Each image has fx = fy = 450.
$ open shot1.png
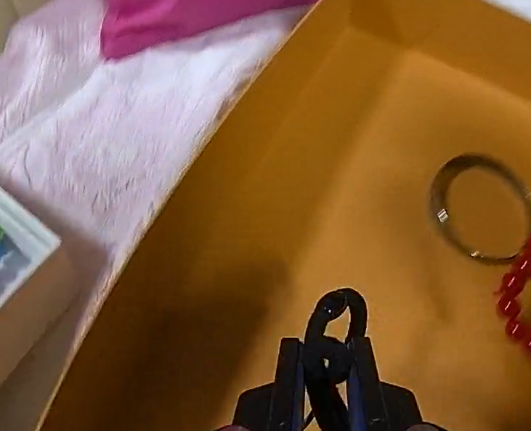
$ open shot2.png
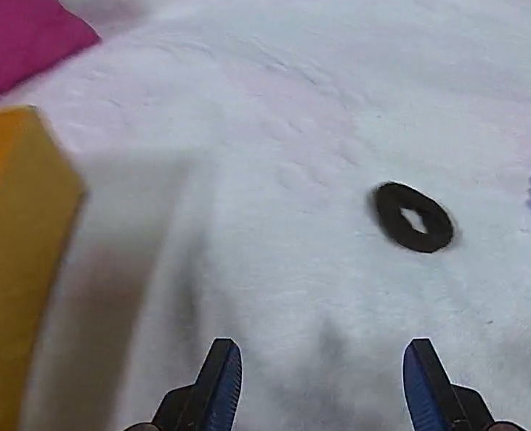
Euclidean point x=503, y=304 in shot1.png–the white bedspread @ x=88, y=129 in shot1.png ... 9 inches
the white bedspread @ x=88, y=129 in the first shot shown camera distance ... 9 inches
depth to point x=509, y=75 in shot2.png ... 12 inches
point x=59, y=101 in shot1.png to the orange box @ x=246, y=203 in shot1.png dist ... 6 inches
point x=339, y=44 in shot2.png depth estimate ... 14 inches
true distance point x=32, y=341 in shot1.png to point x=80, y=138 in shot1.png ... 5 inches
